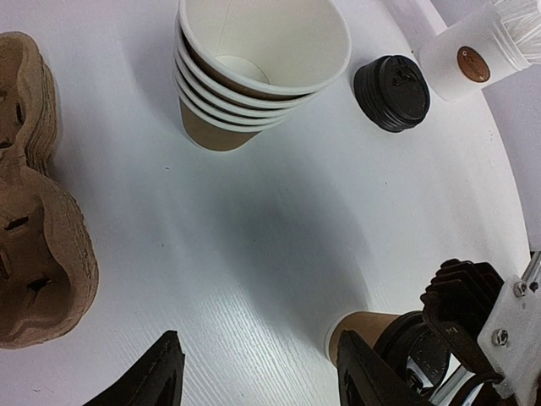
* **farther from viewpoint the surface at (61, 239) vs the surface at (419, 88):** the surface at (419, 88)
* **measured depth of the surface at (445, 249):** 0.320 meters
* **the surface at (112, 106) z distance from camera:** 0.225 meters
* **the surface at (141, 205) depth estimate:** 0.222 meters
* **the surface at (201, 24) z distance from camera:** 0.144 meters
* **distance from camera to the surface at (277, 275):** 0.248 meters
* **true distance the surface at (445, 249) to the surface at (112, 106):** 0.413 meters
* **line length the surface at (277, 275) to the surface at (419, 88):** 0.267 meters
